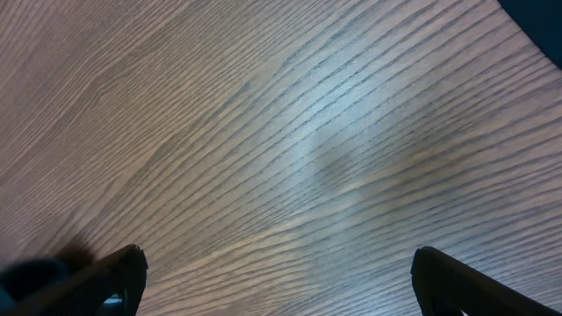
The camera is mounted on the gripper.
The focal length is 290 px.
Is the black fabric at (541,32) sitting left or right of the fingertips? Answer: Right
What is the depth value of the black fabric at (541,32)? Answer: 181 millimetres
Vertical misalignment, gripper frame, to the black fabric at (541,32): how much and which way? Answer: Up: 69 millimetres
